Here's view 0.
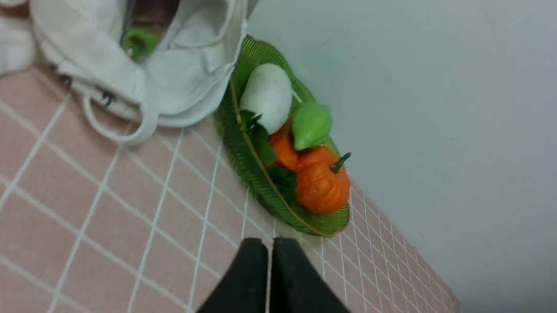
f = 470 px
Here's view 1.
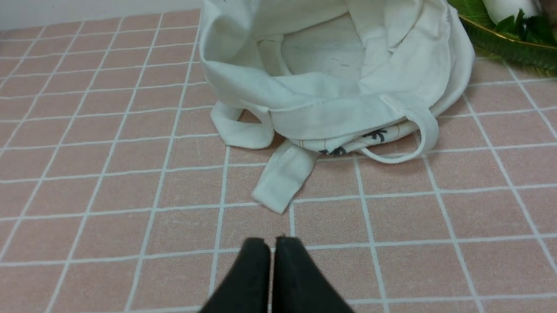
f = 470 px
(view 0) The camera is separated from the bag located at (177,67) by 38.0 cm.
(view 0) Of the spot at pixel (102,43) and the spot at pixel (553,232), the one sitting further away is the spot at pixel (553,232).
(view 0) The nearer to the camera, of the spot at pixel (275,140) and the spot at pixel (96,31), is the spot at pixel (96,31).
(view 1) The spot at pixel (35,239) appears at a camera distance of 29.6 cm.
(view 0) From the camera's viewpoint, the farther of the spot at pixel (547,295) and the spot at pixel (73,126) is the spot at pixel (547,295).
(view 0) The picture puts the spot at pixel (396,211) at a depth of 78.2 cm.
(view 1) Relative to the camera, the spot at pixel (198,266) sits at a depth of 27.2 cm.
